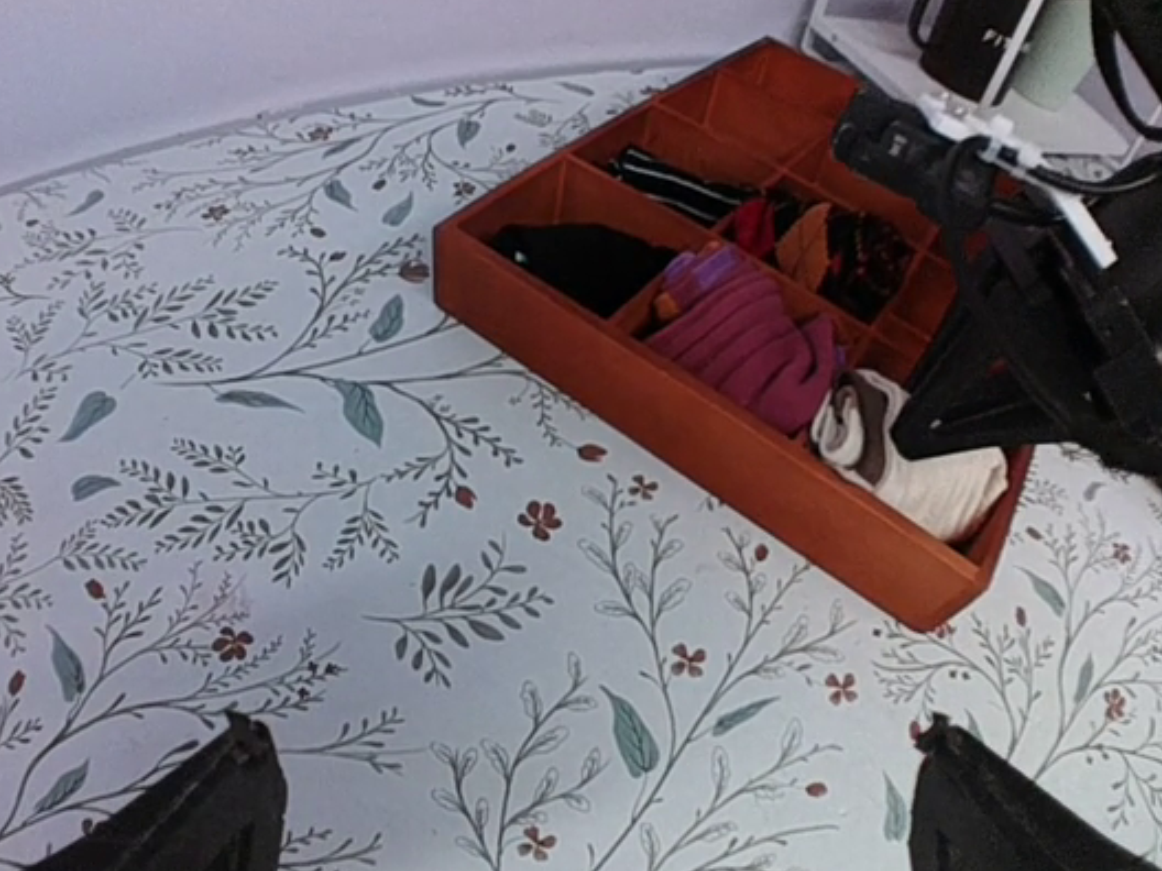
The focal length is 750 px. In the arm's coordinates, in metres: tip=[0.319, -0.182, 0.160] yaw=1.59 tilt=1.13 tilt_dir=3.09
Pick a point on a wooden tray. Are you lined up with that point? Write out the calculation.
Wooden tray: at (753, 122)
Where the gripper would land if lowered straight down: (520, 853)
Gap right in the picture ≈ 0.125 m
Gap up in the picture ≈ 0.414 m
Picture right, in the arm's axes = (cos(yaw), sin(yaw)) = (cos(1.59), sin(1.59)) = (-0.019, 1.000)
Picture up, in the arm's axes = (-sin(yaw), cos(yaw)) = (-1.000, -0.019)
Move = gap right × picture right + gap up × picture up = 0.125 × (-0.019, 1.000) + 0.414 × (-1.000, -0.019) = (-0.416, 0.117) m
New position = tip + move = (0.319, -0.182) + (-0.416, 0.117) = (-0.097, -0.065) m
Distance to move = √((-0.416)² + 0.117²) = 0.432 m
Lined up (within 0.02 m)? 0.432 ≥ 0.02, so no
